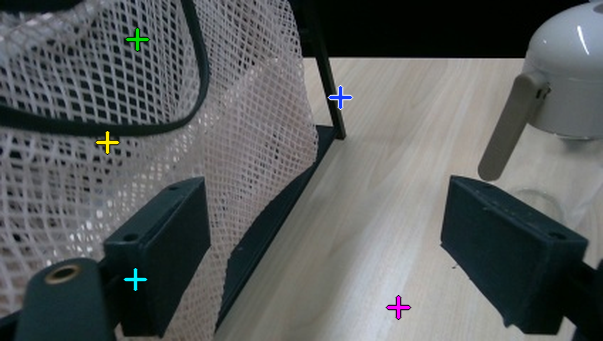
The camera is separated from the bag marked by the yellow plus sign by 155 millimetres.
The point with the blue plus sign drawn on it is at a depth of 465 millimetres.
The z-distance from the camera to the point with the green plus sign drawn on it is 164 millimetres.
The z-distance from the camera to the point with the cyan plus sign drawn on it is 66 millimetres.
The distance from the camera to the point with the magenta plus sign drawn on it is 241 millimetres.
